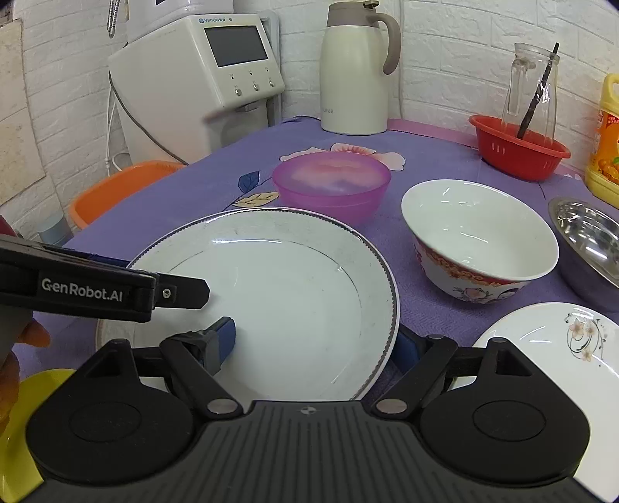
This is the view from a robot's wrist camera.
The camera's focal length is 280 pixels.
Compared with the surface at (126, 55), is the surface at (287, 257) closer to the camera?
Yes.
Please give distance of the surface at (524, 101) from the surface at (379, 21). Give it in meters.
Around 0.298 meters.
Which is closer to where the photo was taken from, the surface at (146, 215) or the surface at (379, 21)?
The surface at (146, 215).
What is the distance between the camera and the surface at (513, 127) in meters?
Around 0.332 meters.
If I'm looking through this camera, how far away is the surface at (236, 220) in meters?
Around 0.189 meters.
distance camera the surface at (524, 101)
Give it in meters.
Around 0.296 meters.
